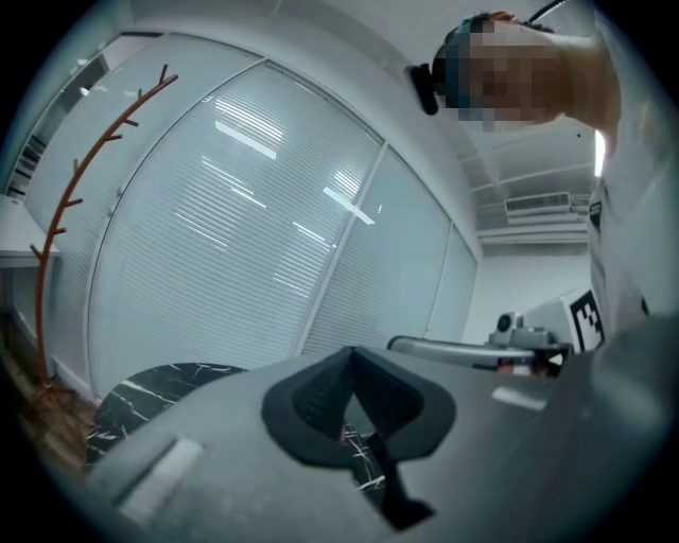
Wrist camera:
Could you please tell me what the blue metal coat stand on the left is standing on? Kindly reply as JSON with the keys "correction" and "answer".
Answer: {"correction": "The coat stand is orange-brown, not blue, and looks wooden.", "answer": "It is standing on the floor."}
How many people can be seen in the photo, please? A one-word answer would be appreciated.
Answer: One
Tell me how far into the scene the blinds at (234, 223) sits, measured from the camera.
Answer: 636 millimeters
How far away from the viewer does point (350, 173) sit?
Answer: 924 millimeters
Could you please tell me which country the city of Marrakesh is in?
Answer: Marrakesh is in Morocco.
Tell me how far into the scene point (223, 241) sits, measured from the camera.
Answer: 616 millimeters
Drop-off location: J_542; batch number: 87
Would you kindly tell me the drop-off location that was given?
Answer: J_542
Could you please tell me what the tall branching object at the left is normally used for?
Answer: Hanging coats and hats
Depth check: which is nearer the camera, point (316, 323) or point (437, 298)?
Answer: point (316, 323)
